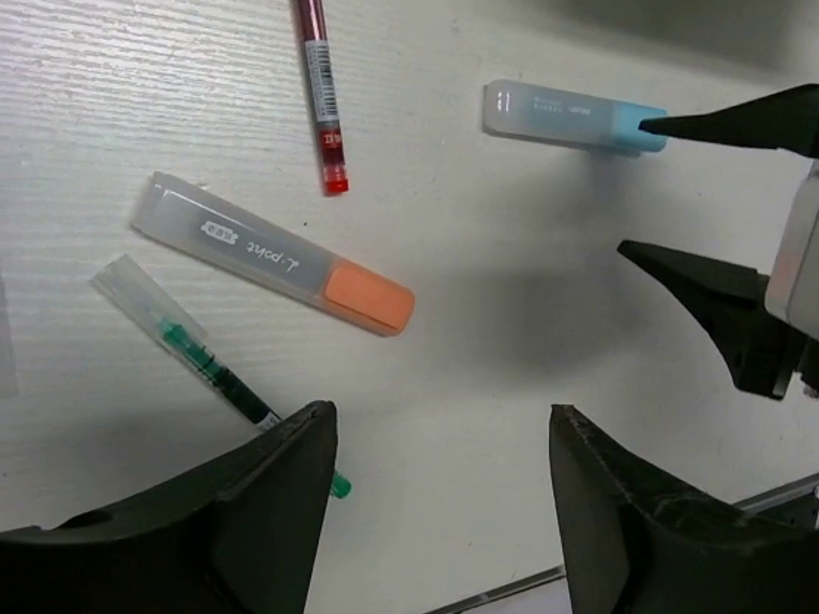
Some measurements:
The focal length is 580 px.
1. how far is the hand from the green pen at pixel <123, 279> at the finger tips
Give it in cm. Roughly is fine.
About 14 cm
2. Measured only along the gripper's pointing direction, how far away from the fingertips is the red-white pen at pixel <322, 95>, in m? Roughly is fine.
About 0.14 m
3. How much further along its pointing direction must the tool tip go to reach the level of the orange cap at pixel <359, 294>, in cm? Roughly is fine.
About 10 cm
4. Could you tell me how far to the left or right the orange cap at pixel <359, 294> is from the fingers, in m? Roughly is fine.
0.04 m left
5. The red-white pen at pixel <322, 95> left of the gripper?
Yes
